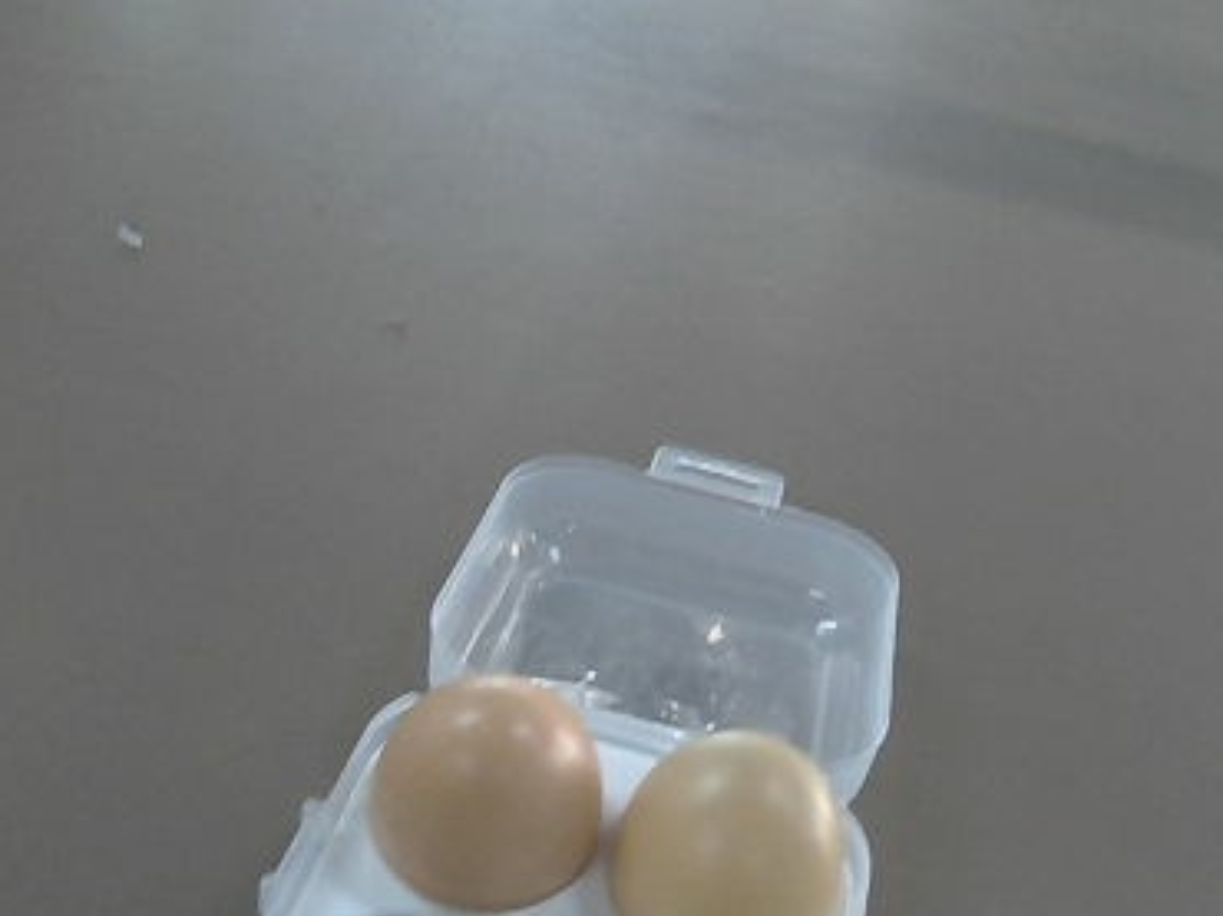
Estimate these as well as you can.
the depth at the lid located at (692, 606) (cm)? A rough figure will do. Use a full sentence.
The lid located at (692, 606) lies at roughly 40 cm from the camera.

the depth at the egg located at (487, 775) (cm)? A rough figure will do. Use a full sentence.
The egg located at (487, 775) lies at roughly 26 cm from the camera.

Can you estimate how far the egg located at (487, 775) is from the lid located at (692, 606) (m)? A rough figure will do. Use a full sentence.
The Euclidean distance from the lid located at (692, 606) to the egg located at (487, 775) measures 0.14 m.

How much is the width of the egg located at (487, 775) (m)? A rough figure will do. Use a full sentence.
In reality, the egg located at (487, 775) is 0.04 m wide.

